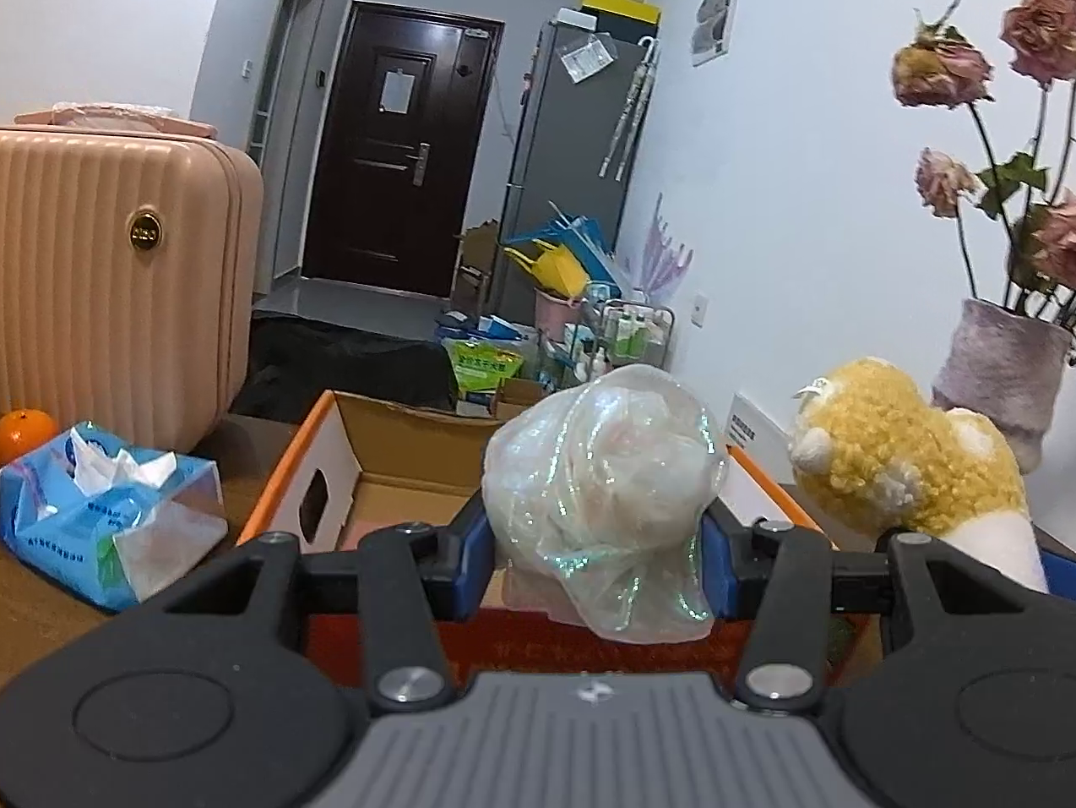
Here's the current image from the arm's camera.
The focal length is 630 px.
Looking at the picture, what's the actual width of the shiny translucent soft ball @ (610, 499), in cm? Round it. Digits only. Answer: 4
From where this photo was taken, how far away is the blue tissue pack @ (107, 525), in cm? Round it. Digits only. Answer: 25
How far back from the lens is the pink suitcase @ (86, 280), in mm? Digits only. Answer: 326
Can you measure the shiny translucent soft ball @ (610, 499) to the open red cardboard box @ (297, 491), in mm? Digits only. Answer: 274
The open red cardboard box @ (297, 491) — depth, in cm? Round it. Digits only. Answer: 32
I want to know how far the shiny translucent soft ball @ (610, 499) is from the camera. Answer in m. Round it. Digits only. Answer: 0.12
